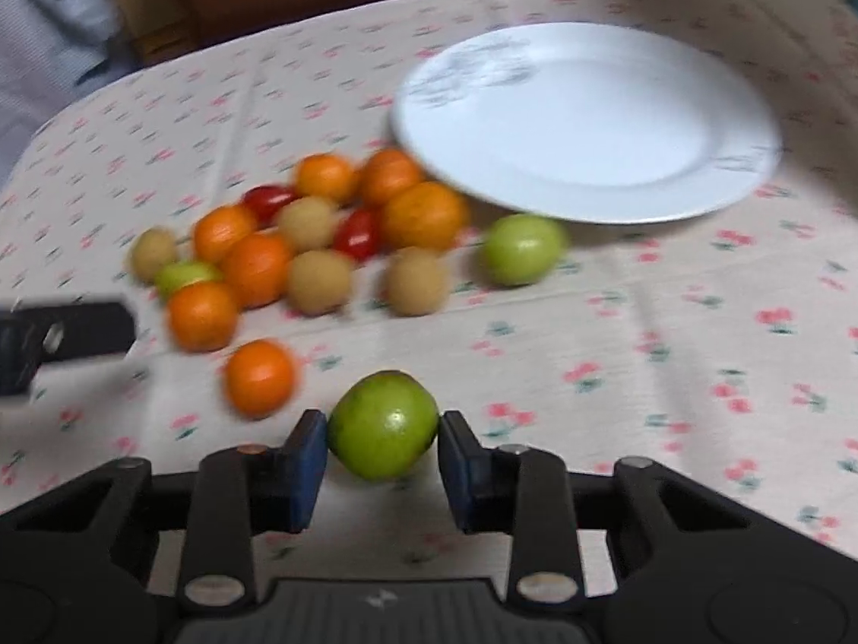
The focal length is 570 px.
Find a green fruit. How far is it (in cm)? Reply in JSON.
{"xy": [385, 419], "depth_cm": 13.8}
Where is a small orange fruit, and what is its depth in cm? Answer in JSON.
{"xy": [254, 264], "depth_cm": 23.5}
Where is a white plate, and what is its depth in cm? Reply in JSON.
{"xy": [562, 121], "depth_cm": 28.3}
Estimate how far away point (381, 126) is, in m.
0.322
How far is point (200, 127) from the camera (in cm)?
37.3
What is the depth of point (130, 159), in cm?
37.2
